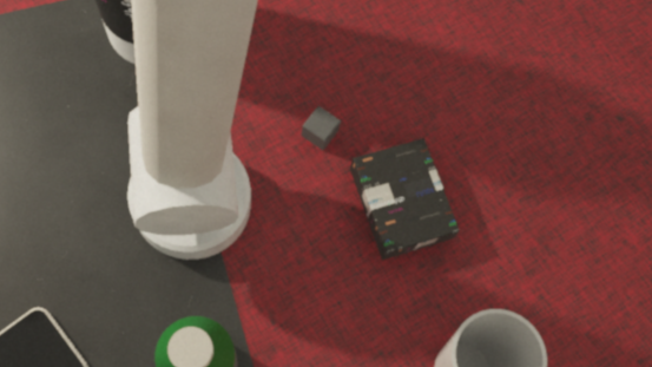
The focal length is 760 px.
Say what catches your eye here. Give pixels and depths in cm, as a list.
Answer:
- block [321,128]: 68.5 cm
- bottle [197,359]: 50.6 cm
- cup [493,360]: 63.7 cm
- box [403,198]: 66.6 cm

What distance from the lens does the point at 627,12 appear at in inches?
30.77

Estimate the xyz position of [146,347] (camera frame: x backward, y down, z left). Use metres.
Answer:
(-0.632, 0.139, 0.152)

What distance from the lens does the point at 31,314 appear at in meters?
0.625

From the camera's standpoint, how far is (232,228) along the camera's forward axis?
63.8 cm

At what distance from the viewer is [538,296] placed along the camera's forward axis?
0.676 meters

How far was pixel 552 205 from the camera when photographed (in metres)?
0.706

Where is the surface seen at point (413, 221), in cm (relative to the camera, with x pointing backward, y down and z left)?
(-65.9, 3.3, -7.6)

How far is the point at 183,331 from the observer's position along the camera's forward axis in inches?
20.14

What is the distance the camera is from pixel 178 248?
2.063 feet

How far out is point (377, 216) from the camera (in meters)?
0.658

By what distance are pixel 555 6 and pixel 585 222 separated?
0.226m
